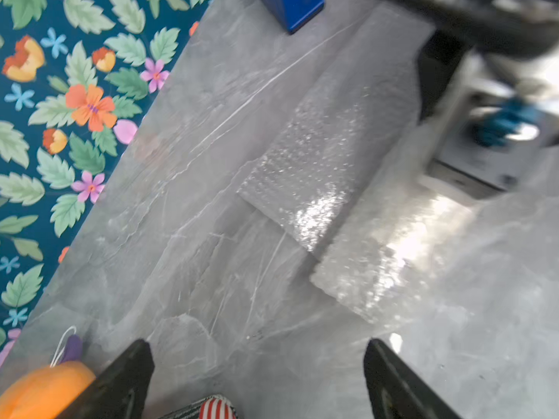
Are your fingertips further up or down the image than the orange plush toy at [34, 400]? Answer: The fingertips are further up in the image.
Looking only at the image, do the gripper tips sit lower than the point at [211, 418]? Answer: No.
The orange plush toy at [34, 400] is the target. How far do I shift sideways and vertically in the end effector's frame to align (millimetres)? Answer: Move the gripper 232 mm to the left and 195 mm down.
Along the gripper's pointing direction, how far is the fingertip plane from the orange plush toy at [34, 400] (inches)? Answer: About 3.4 in.
